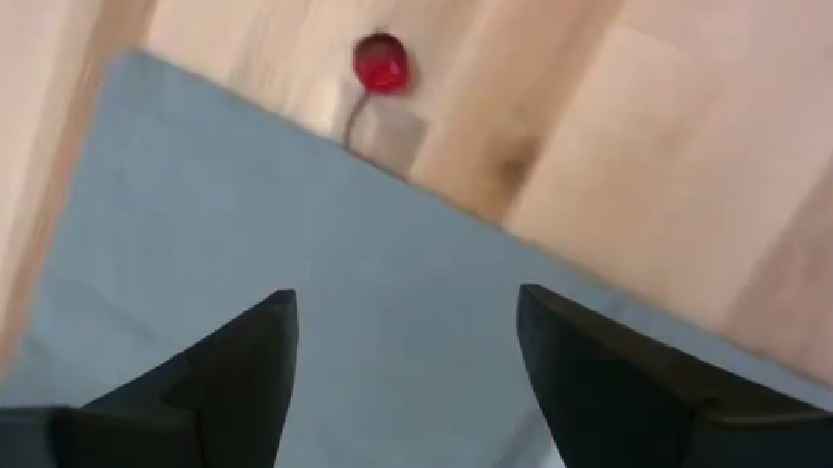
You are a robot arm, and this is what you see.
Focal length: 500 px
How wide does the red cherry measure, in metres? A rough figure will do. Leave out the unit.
0.02
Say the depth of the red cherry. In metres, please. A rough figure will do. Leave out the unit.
0.19
